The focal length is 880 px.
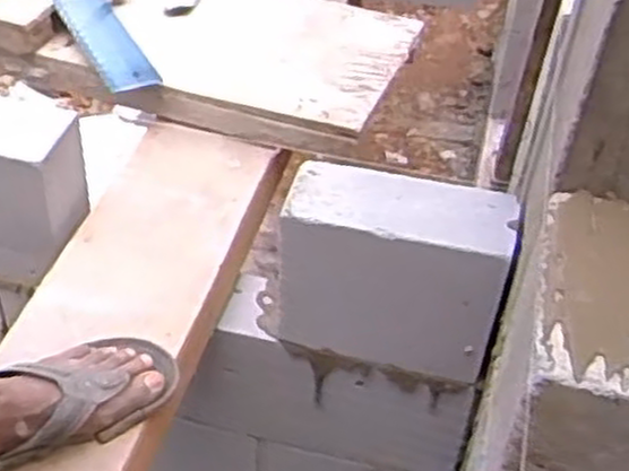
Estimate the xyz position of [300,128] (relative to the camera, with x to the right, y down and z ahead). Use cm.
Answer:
(-1.8, -13.5, 110.5)

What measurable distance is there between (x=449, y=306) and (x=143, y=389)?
12.74 inches

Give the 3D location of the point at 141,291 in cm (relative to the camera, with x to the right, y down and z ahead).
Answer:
(-19.1, 6.2, 96.2)

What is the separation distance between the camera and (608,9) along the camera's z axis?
0.636 meters

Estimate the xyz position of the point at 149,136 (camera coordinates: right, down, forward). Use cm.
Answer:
(-21.5, -13.0, 114.1)

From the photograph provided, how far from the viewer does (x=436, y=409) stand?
101.9 centimetres

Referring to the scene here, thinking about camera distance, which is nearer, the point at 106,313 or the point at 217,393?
the point at 106,313

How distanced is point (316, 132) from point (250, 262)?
0.182 metres

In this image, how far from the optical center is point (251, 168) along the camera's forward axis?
1.112 meters

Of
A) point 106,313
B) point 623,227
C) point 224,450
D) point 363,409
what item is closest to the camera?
point 623,227

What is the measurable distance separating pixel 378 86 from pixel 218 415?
47.7 cm

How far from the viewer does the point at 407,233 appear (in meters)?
0.876

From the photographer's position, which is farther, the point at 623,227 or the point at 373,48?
the point at 373,48

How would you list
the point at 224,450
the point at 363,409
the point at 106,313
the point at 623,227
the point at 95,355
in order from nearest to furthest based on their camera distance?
the point at 623,227 < the point at 95,355 < the point at 106,313 < the point at 363,409 < the point at 224,450

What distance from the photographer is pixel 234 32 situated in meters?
1.283

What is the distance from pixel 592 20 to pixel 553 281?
206mm

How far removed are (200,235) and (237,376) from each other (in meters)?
0.182

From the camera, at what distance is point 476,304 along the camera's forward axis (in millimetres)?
894

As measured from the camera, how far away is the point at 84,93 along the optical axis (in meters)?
1.171

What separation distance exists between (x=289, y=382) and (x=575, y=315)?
487mm

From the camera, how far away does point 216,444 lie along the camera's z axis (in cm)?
117.7

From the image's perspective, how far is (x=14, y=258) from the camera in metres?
1.015

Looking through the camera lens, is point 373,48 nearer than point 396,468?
No
